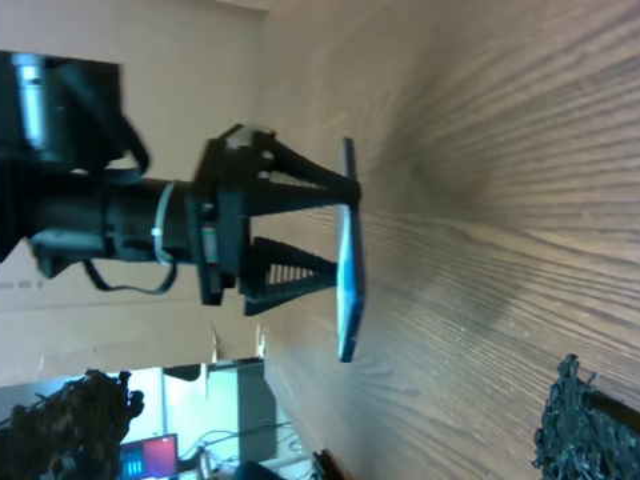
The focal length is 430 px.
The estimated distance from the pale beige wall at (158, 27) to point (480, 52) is 30.0 inches.
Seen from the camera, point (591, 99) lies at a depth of 9.0 inches.
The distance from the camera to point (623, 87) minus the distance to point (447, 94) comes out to -5.2 inches.
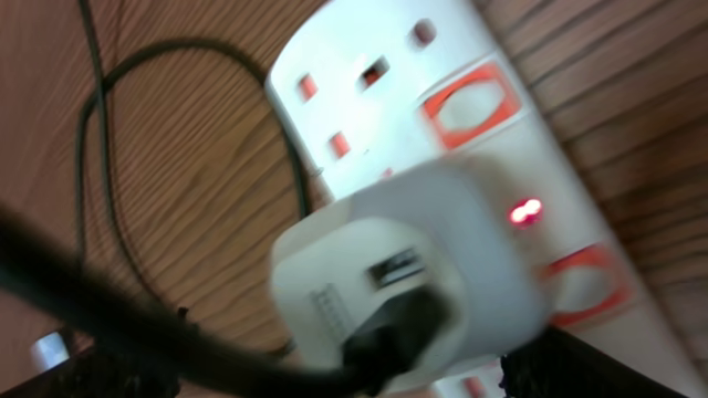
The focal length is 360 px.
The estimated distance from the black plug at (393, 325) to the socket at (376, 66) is 2.9 inches.
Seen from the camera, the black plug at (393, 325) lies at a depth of 2.3 inches.
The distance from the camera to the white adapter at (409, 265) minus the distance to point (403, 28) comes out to -1.0 inches.
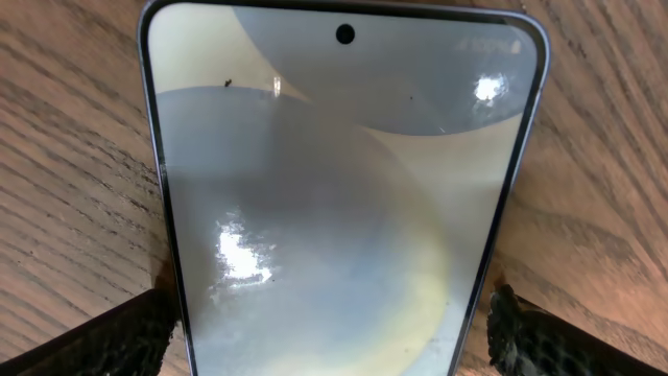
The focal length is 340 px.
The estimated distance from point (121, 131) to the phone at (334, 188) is 1.9 inches.
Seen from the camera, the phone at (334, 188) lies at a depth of 2.9 inches.
